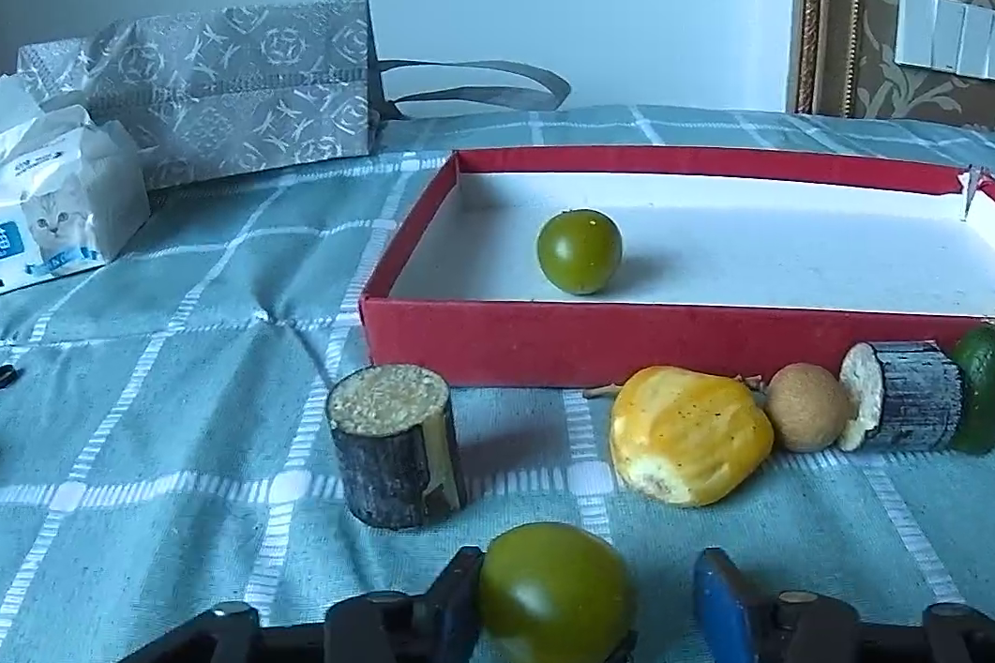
To switch this shot from landscape to portrait, suppose you rotate it a quarter turn to the left, counterclockwise. Would the small green fruit at (580, 251) then sit above or below the small brown fruit at (806, 407)?
Answer:
below
Would it be wrong to say the small brown fruit at (806, 407) is in the right half of the picture?
Answer:
no
Dragging both straight at the camera, does the green tomato at (558, 602) reach it after the small brown fruit at (806, 407)?
Answer:
no
